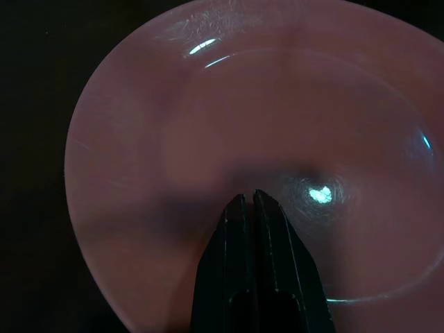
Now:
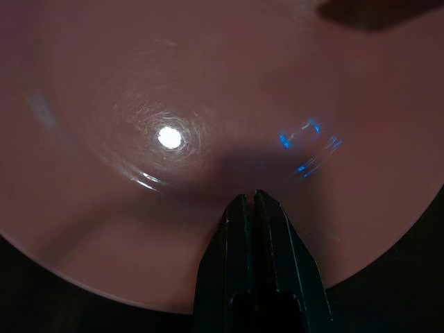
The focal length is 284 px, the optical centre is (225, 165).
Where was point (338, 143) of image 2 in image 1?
hidden
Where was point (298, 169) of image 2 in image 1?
hidden
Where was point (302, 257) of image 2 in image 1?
on the gripper
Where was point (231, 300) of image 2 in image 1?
on the gripper
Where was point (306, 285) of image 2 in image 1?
on the gripper
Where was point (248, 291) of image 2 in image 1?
on the gripper
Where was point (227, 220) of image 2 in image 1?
on the gripper
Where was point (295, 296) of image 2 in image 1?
on the gripper
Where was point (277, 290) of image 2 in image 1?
on the gripper
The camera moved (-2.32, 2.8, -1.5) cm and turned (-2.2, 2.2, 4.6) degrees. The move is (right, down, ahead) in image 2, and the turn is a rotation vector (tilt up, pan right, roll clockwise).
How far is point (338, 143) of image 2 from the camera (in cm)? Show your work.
Match in image 1: hidden, so can't triangulate
Depth ≈ 11.5 cm
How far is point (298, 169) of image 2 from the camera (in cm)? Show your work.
Match in image 1: hidden, so can't triangulate
Depth ≈ 11.5 cm
